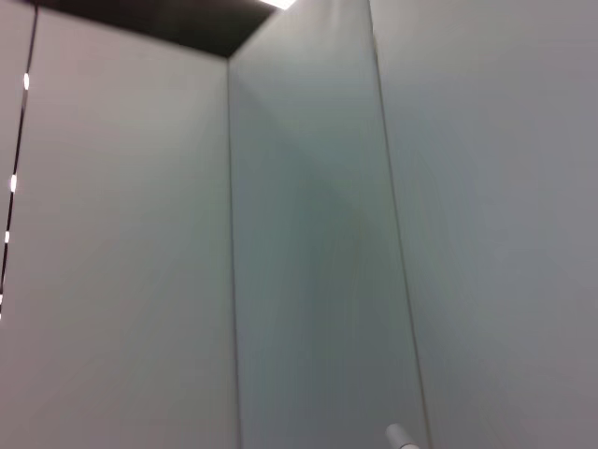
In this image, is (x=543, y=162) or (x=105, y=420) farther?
(x=105, y=420)

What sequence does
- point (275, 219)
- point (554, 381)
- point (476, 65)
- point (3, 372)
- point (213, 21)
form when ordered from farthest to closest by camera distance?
point (213, 21)
point (275, 219)
point (3, 372)
point (476, 65)
point (554, 381)

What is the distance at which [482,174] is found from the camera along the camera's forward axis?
1.927 feet

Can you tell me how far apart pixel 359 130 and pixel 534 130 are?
0.876 feet

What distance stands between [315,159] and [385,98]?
6.15 inches

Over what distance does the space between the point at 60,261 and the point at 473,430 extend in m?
0.63

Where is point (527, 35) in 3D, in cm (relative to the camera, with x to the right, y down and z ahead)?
(22.0, -19.0, 56.7)

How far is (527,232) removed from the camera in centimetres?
53.7

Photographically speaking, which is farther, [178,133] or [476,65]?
[178,133]

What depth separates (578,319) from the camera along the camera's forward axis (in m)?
0.49

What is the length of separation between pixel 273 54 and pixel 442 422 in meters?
0.68

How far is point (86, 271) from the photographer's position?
0.87 meters

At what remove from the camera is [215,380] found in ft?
3.01

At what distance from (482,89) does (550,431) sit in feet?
1.12

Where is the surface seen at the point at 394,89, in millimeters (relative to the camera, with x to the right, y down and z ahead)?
(113, -174, 720)

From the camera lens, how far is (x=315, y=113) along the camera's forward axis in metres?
0.86

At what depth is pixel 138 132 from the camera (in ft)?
3.26

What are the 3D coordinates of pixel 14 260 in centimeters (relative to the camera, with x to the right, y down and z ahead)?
(-42.0, 4.9, 82.6)

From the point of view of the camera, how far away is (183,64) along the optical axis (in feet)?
3.57

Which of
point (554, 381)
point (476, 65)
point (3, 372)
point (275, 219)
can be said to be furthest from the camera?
point (275, 219)

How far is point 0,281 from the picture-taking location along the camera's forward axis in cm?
81.0

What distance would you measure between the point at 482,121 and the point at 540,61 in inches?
3.09
